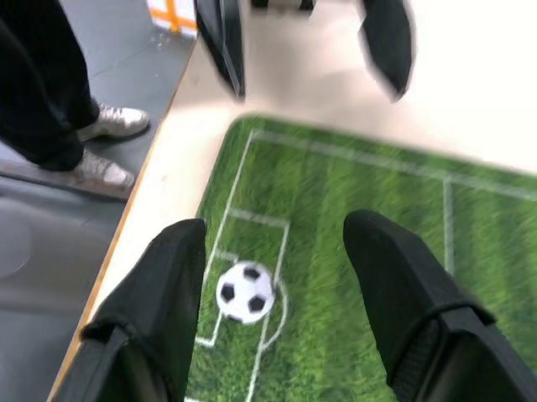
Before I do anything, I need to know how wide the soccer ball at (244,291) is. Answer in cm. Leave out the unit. 2.4
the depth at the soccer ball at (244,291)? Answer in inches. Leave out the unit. 5.5
